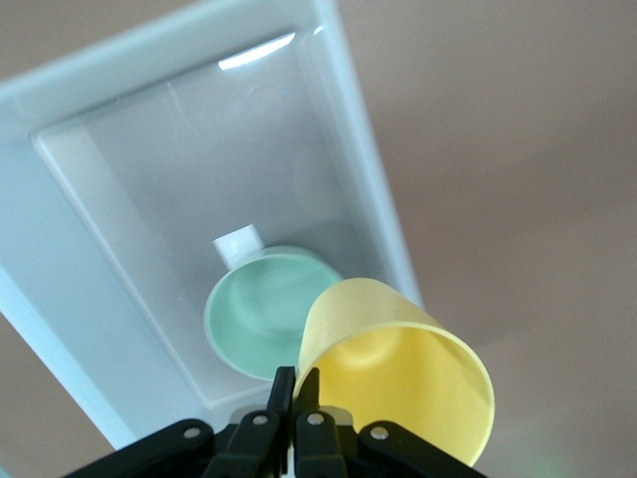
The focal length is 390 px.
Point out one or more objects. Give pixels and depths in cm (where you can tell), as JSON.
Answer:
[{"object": "sage-green bowl", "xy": [259, 310], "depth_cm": 35.8}, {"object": "clear bin", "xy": [60, 110]}, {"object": "small white label", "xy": [238, 242], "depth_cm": 33.5}, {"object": "yellow cup", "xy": [398, 384], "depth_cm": 21.9}]

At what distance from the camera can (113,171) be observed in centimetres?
30.4

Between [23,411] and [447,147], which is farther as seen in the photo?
[23,411]

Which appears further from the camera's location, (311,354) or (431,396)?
(431,396)

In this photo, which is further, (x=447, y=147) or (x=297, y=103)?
(x=447, y=147)

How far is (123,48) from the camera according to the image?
271 mm

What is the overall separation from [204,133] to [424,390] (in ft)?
0.778

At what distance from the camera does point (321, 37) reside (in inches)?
10.86

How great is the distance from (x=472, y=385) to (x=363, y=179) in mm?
189

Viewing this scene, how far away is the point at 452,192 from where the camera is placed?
330 millimetres

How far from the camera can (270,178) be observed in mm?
314

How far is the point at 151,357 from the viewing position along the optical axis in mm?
375

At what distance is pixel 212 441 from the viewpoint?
111 millimetres

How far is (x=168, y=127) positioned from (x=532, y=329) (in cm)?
39.0

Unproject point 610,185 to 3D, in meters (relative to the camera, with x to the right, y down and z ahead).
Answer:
(0.254, -0.051, 0.336)

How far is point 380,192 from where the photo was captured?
32.4 cm

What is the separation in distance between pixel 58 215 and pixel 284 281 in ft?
0.639

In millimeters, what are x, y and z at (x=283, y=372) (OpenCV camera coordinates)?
(-15, 51, 153)
